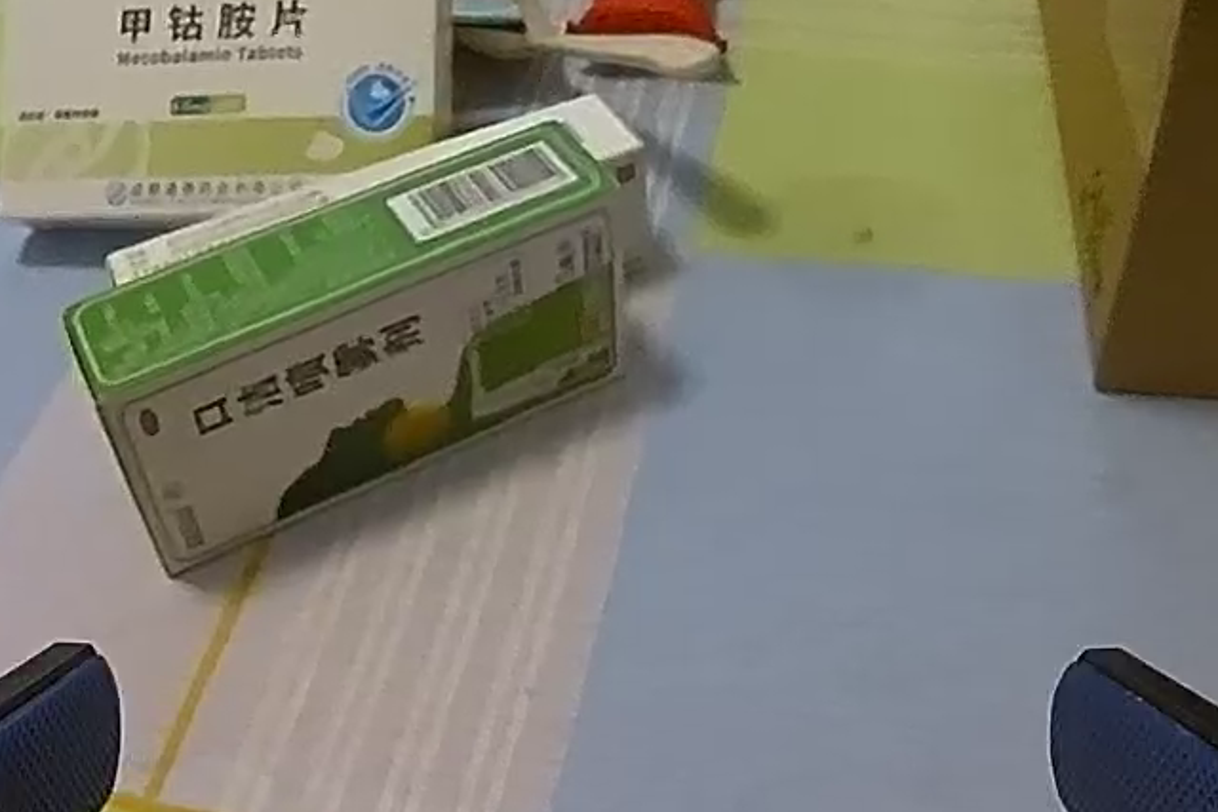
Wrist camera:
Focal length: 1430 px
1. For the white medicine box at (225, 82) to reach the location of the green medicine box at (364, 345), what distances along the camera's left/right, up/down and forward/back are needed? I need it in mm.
Right 48 mm, then down 66 mm, then back 72 mm.
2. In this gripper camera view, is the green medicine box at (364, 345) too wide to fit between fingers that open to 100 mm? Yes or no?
No.
